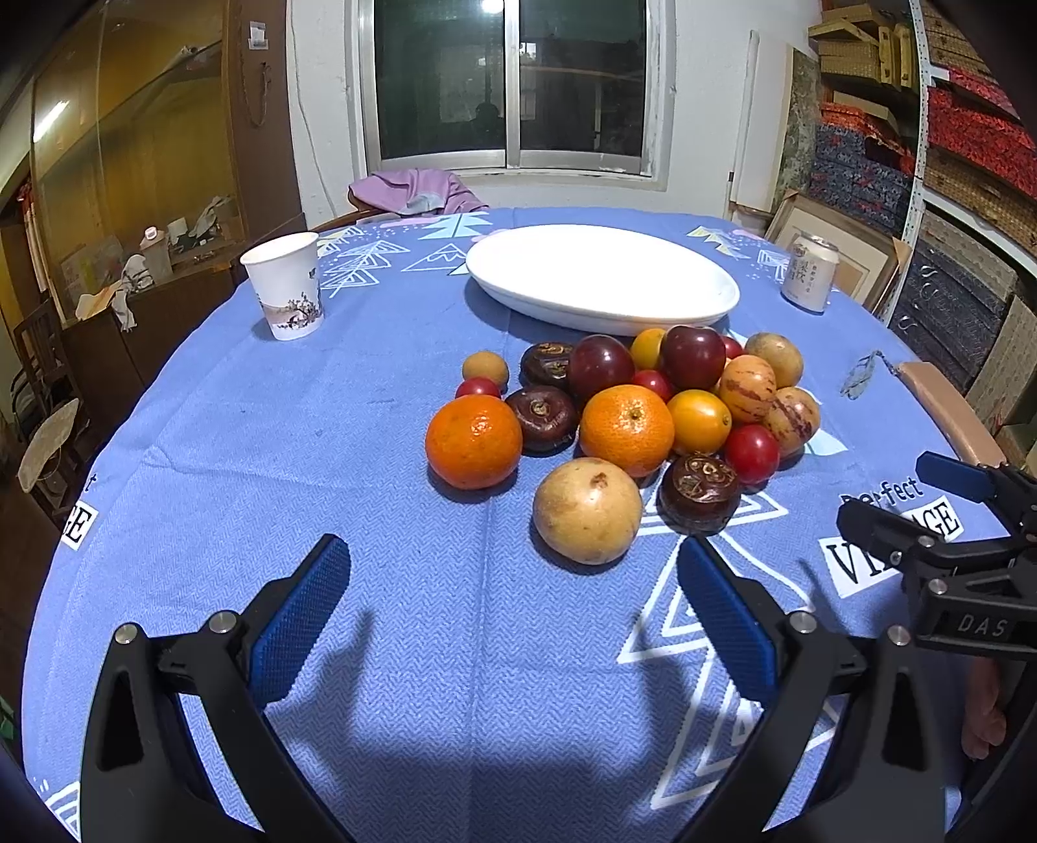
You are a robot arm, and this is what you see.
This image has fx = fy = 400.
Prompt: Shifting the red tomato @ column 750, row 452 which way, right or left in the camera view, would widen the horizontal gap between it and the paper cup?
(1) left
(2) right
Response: 2

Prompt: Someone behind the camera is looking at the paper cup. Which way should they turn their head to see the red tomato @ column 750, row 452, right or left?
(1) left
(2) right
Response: 2

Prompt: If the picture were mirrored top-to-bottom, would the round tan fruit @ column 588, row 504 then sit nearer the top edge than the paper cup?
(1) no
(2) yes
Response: 2

